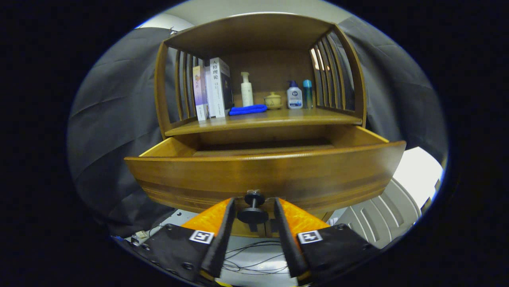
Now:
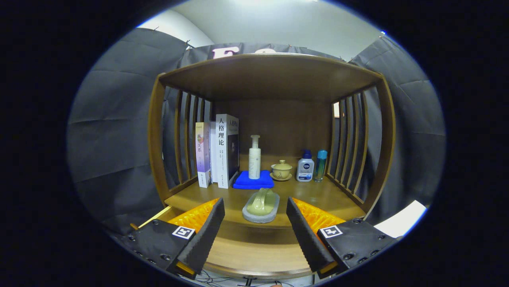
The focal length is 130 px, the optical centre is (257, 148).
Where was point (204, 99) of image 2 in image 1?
[197, 57]
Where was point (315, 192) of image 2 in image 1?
[309, 114]
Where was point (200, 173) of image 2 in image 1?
[198, 106]
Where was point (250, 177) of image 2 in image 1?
[244, 106]
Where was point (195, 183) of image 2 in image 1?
[194, 120]
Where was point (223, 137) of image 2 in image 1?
[217, 73]
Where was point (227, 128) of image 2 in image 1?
[220, 67]
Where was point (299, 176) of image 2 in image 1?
[290, 103]
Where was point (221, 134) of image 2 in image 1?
[215, 71]
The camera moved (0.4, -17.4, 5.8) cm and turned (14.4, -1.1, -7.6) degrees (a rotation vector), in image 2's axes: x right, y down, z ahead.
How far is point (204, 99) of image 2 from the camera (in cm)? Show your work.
Match in image 1: (197, 57)
Lens distortion: too large to triangulate
Depth ≈ 46.0 cm
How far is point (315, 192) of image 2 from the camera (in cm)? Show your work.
Match in image 1: (309, 114)
Lens distortion: too large to triangulate
Depth ≈ 36.9 cm
